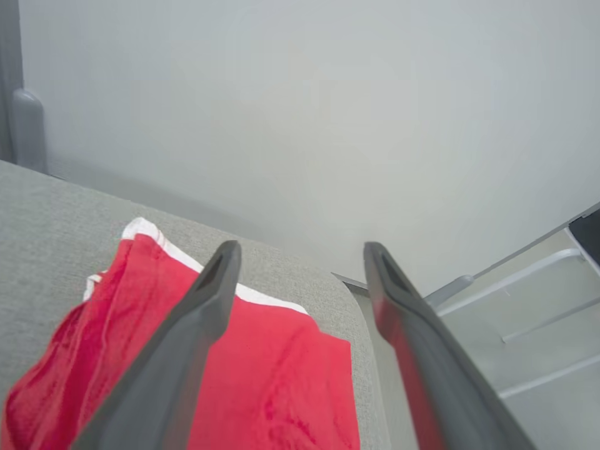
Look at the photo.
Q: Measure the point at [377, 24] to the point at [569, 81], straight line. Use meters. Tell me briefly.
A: Roughly 0.316 m in a straight line.
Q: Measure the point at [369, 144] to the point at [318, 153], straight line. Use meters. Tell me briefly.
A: Roughly 0.091 m in a straight line.
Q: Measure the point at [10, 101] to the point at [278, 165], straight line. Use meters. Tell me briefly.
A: Roughly 0.429 m in a straight line.
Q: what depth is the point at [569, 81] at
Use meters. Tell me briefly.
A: Somewhere near 0.461 m.
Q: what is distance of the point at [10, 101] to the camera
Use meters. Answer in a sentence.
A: I'd say 0.435 m.
